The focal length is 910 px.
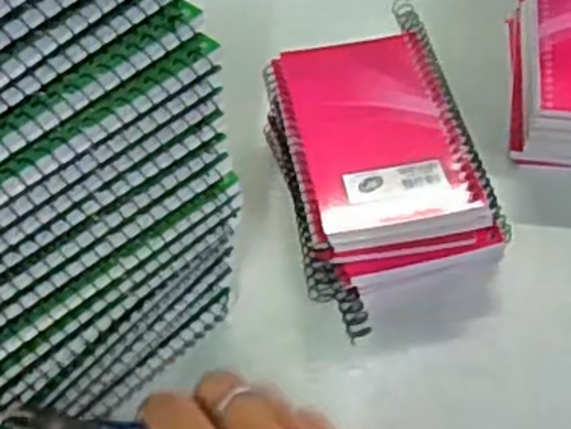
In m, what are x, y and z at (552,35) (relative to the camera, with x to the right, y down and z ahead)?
(0.154, -0.103, 0.510)

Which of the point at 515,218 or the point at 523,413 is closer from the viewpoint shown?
the point at 523,413

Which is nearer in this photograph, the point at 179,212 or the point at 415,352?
the point at 179,212

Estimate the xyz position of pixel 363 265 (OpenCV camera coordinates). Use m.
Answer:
(0.038, 0.024, 0.444)

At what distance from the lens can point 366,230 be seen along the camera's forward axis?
1.443 feet

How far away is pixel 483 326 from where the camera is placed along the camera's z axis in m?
0.461

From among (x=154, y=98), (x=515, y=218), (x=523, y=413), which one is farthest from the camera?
(x=515, y=218)

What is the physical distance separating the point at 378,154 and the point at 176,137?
0.146 m

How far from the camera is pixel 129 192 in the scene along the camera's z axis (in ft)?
1.114

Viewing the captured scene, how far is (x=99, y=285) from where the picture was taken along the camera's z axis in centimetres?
35.4

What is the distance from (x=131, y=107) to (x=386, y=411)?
0.204 m

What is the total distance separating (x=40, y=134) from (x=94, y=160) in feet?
0.078

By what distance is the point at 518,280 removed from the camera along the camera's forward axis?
475mm

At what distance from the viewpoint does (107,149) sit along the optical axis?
315 millimetres

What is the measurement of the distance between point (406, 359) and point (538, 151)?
0.482 feet

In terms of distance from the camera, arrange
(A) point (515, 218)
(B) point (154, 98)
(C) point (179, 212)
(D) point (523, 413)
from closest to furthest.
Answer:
(B) point (154, 98) → (C) point (179, 212) → (D) point (523, 413) → (A) point (515, 218)

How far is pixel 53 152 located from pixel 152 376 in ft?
0.548

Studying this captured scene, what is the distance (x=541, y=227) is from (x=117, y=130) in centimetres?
27.2

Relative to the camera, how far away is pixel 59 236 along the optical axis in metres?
0.328

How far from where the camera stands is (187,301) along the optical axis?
0.427 meters

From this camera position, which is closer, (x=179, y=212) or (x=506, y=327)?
(x=179, y=212)

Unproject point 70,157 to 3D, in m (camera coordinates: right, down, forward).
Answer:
(-0.070, -0.019, 0.304)

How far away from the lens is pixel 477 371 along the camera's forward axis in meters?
0.446
